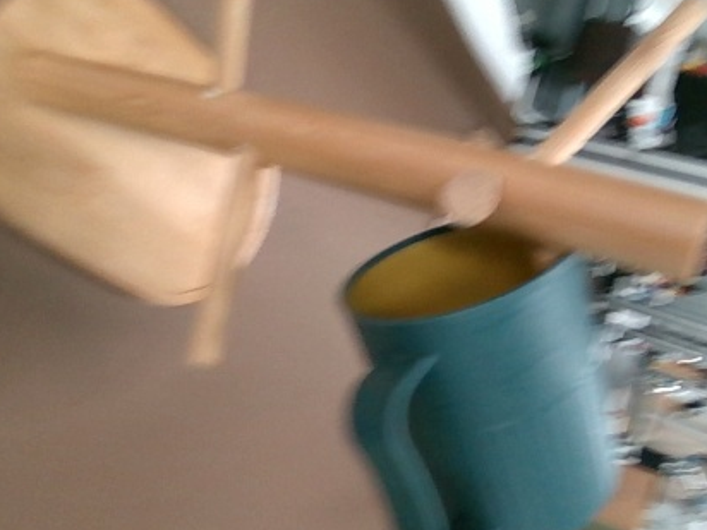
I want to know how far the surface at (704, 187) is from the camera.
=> 29.4 inches
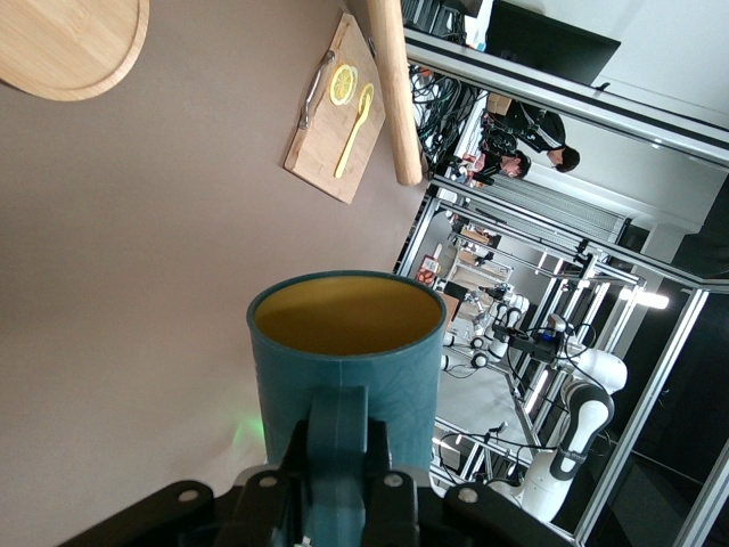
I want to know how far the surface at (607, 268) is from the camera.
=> 88.9 inches
